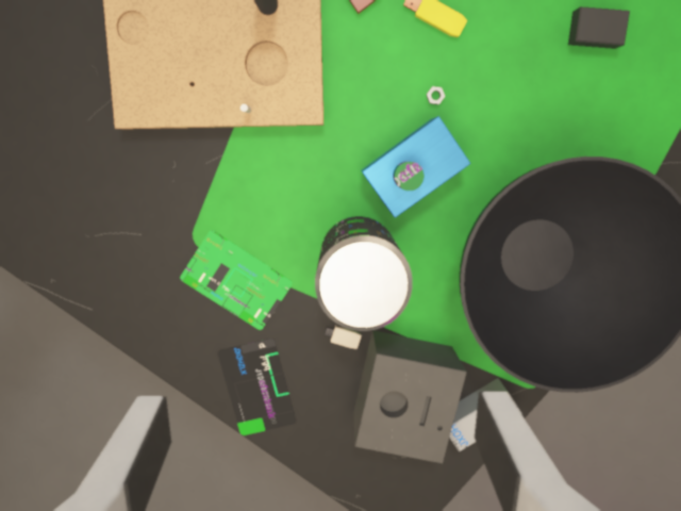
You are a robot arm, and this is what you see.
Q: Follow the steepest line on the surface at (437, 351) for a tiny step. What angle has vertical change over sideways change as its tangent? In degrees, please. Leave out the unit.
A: 90
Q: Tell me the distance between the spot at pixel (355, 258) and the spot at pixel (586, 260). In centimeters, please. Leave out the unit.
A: 23.2
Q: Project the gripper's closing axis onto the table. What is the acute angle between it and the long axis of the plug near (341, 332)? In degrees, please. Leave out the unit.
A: 17
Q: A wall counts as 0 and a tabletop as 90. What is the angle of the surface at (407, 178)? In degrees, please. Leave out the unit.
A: 90
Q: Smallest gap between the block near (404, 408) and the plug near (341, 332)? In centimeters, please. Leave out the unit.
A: 0.9
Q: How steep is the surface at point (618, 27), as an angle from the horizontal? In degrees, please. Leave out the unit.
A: 0
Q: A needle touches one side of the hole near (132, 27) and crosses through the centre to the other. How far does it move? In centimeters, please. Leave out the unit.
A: 2.6
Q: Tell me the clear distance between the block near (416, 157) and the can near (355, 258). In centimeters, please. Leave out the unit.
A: 1.2
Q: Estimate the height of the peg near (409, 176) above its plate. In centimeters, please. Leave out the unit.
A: 1.9
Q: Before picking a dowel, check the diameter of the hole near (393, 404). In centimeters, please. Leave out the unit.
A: 2.3
